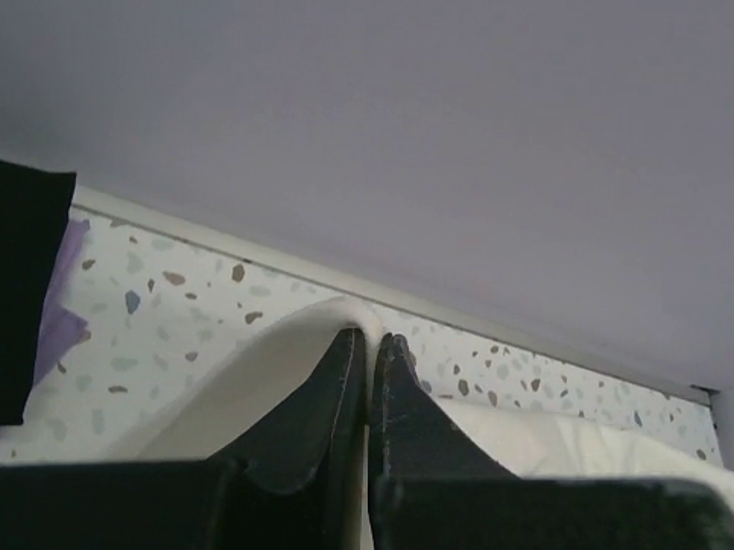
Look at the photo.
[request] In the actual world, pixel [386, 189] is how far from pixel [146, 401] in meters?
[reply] Just about 0.270m.
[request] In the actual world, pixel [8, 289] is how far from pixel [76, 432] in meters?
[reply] Just about 0.118m.
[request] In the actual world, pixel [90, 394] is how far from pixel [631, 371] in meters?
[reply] Just about 0.672m.
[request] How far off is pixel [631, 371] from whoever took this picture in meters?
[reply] It's 0.809m away.
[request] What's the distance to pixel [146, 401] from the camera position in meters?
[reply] 0.500m from the camera.
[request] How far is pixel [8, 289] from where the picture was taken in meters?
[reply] Approximately 0.443m.
